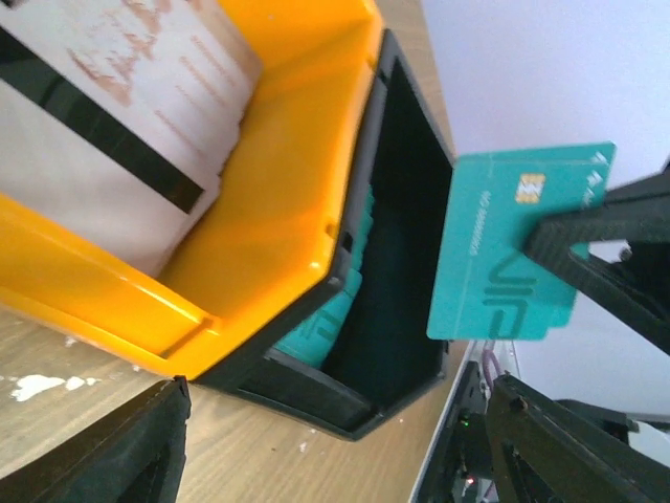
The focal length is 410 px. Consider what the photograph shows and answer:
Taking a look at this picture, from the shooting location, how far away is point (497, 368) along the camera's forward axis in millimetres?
579

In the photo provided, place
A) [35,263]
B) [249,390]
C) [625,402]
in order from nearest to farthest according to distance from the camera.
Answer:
[35,263] < [249,390] < [625,402]

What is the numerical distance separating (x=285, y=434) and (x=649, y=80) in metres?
0.538

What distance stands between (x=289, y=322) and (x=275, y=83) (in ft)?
0.412

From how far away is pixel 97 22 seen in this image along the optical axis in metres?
0.140

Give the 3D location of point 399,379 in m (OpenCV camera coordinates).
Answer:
(0.036, 0.068, 0.225)

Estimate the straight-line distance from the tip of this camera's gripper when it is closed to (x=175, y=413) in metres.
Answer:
0.036

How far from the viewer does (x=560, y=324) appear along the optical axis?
0.588 feet

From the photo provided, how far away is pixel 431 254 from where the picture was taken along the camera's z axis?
0.257 meters

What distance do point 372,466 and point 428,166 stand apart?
21.9 centimetres

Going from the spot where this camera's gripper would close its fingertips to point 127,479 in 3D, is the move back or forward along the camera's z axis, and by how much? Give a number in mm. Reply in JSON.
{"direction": "back", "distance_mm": 23}

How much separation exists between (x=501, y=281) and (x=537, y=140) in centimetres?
45.3

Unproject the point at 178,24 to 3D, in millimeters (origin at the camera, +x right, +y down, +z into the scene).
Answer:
(-64, -96, 168)

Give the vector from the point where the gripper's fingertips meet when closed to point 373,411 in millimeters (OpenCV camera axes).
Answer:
(20, 48, 122)

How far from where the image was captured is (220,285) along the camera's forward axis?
148mm

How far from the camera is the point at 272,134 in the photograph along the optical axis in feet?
0.598

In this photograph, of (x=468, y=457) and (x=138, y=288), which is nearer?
(x=138, y=288)

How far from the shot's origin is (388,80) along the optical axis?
0.633 feet

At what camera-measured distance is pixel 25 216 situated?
3.74 inches

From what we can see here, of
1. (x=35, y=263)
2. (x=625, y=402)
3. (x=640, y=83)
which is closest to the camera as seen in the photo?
(x=35, y=263)

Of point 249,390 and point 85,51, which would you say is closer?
point 85,51

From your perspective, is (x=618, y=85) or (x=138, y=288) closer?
(x=138, y=288)

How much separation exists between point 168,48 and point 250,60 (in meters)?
0.054

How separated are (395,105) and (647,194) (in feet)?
0.435

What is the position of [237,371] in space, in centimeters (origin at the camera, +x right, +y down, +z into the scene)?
(-3.5, 4.2, 14.9)

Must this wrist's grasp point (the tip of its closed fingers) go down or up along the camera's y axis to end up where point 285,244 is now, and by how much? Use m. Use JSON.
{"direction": "up", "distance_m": 0.038}

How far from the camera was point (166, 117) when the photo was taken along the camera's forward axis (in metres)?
0.160
